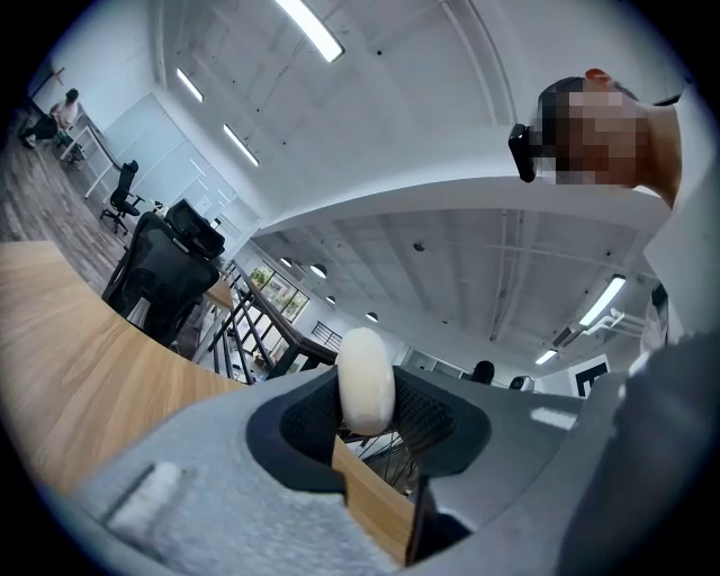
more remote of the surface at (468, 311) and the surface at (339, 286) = surface at (339, 286)
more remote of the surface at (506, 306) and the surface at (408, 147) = surface at (506, 306)
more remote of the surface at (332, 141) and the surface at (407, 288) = surface at (407, 288)
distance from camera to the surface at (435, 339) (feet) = 18.8
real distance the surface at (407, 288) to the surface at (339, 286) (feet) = 10.0
